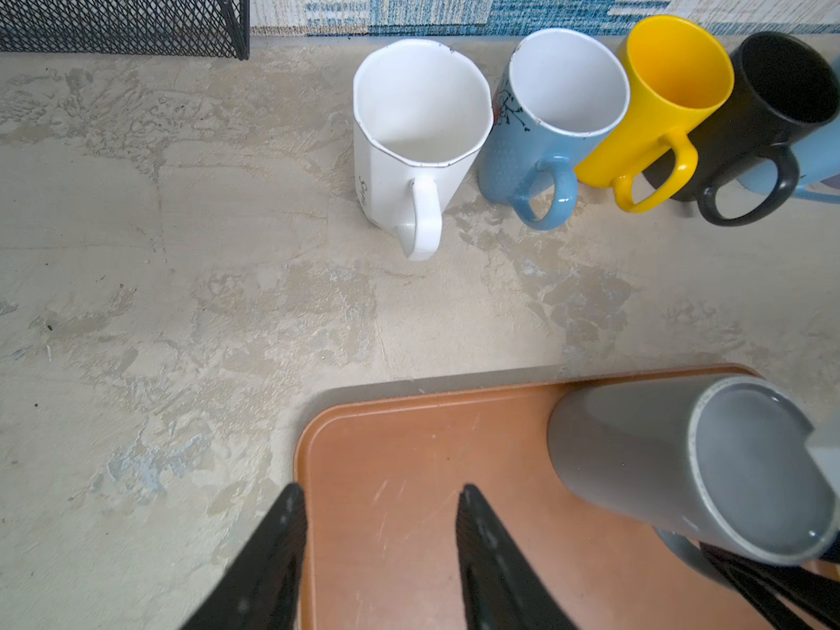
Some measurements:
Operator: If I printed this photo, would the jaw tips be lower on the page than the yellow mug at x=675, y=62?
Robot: yes
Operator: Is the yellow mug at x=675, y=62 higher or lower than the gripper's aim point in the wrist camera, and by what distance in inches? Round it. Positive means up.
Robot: +5
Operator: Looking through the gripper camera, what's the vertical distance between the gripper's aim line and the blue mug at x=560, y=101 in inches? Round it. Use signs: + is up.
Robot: +4
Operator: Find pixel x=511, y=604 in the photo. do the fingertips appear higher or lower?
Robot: higher
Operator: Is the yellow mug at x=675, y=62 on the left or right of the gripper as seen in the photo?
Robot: right
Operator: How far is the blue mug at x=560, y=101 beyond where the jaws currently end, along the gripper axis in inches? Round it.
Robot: 9
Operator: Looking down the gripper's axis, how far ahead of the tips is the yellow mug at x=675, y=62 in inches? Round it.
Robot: 10
